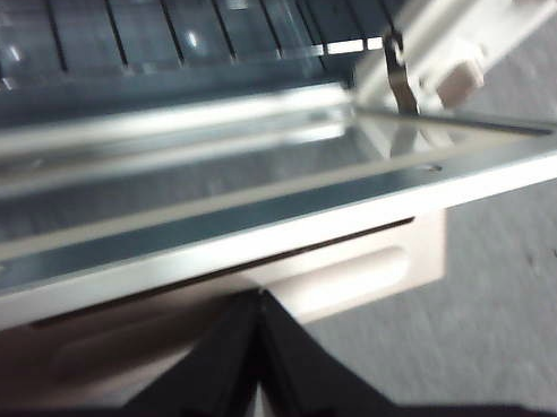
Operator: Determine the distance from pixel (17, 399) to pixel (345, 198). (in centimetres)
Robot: 9.2
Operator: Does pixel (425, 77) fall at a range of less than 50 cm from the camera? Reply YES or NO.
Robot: YES
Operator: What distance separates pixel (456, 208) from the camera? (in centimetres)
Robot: 33.7
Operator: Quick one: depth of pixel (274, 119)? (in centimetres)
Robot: 24.7
